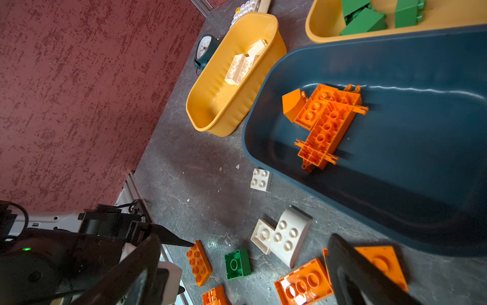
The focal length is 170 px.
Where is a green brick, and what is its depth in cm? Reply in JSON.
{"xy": [237, 263], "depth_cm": 24.9}
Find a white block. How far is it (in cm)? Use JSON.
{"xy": [293, 225], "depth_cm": 21.6}
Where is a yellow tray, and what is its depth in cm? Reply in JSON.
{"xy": [208, 111], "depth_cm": 44.5}
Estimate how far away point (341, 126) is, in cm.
20.9
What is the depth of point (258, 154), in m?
0.259
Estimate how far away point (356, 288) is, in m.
0.074
